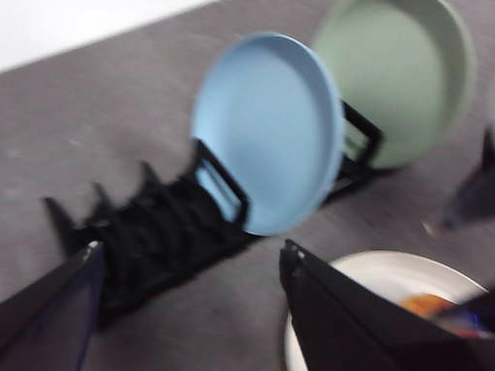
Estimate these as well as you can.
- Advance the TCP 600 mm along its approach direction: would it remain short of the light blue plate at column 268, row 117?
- no
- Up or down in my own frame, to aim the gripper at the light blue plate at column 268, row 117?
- down
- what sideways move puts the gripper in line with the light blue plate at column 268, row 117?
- 8.0 cm right
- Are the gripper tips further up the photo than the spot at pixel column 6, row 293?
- yes
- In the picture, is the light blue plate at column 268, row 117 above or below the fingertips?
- above
